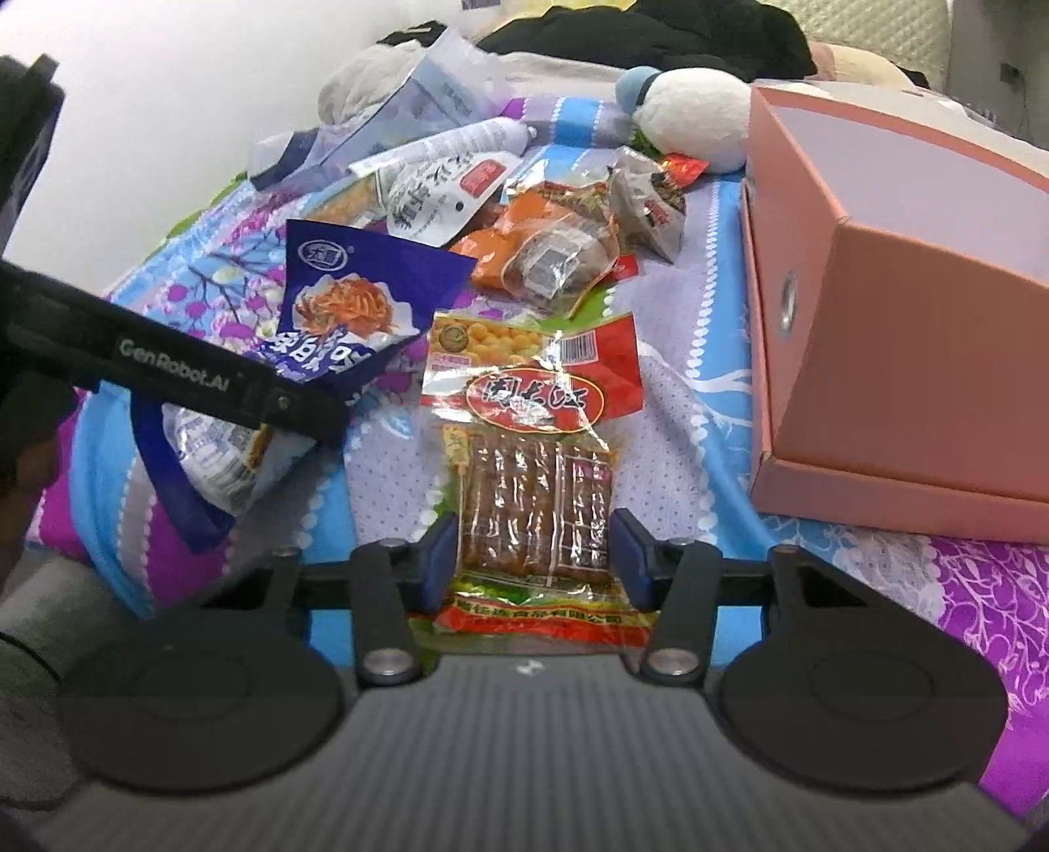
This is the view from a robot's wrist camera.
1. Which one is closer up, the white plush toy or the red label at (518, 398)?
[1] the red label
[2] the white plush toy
[1]
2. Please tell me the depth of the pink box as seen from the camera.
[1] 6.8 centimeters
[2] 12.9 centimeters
[2]
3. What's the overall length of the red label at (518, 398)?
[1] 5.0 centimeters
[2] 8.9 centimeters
[1]
